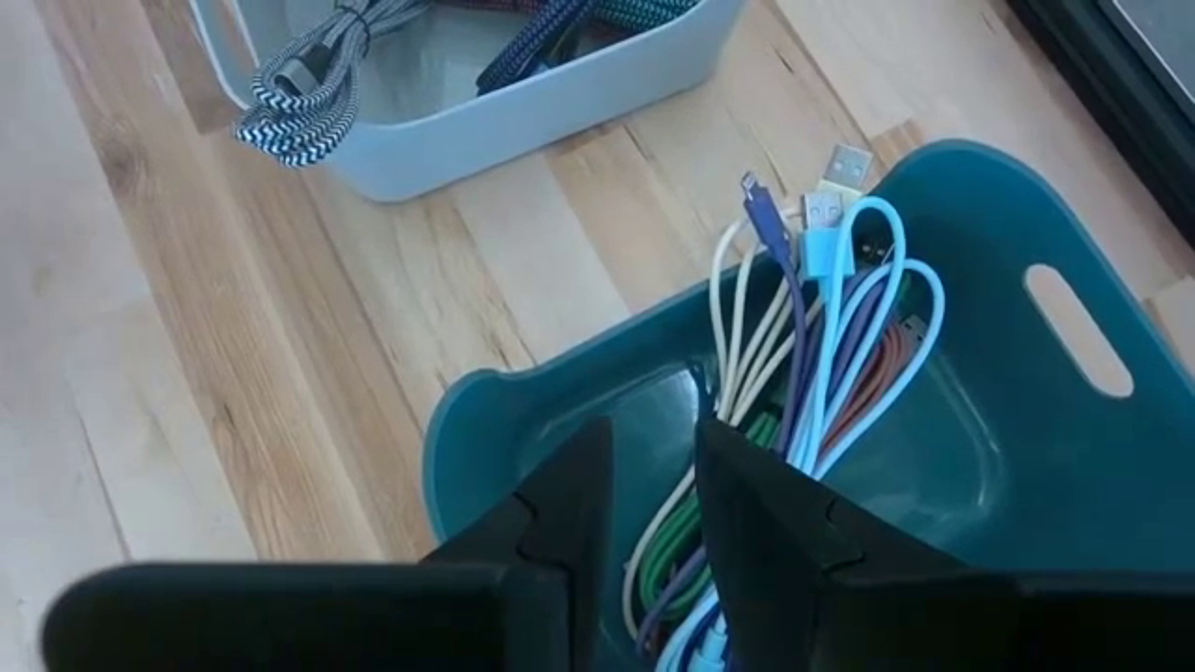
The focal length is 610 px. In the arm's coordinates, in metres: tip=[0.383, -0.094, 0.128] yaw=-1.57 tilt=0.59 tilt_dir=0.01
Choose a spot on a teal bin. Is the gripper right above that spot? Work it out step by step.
Teal bin: pixel (1046, 439)
Going straight down, the gripper lands at: (631, 462)
Error right in the image ≈ 0.146 m
Error up in the image ≈ 0.007 m
Image right, in the arm's axes = (cos(yaw), sin(yaw)) = (cos(-1.57), sin(-1.57)) = (0.001, -1.000)
Image up, in the arm's axes = (-sin(yaw), cos(yaw)) = (1.000, 0.001)
Move = error right · image right + error up · image up = 0.146 · (0.001, -1.000) + 0.007 · (1.000, 0.001) = (0.007, -0.146) m
Target = tip + move = (0.383, -0.094) + (0.007, -0.146) = (0.390, -0.240) m
Distance to move = √(0.007² + (-0.146)²) = 0.146 m
Lined up (within 0.02 m)? 0.146 ≥ 0.02, so no
